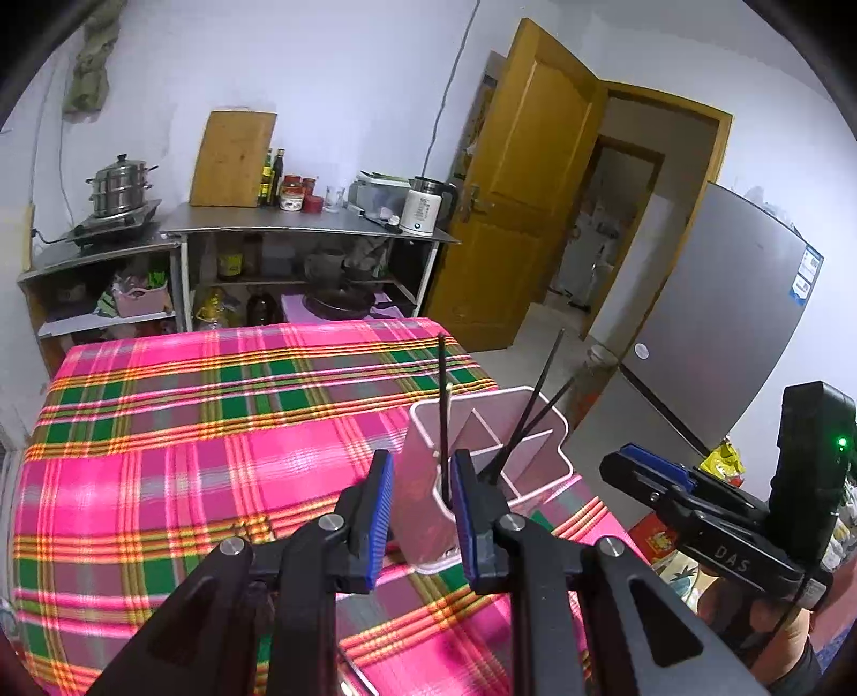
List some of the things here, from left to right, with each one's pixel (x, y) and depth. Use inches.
wooden cutting board: [234, 145], 37.5 in
glass jar: [292, 195], 46.9 in
black frying pan: [348, 302], 53.6 in
white electric kettle: [423, 201], 46.1 in
pink plastic basket: [423, 528], 10.2 in
brown wooden door: [537, 138], 49.8 in

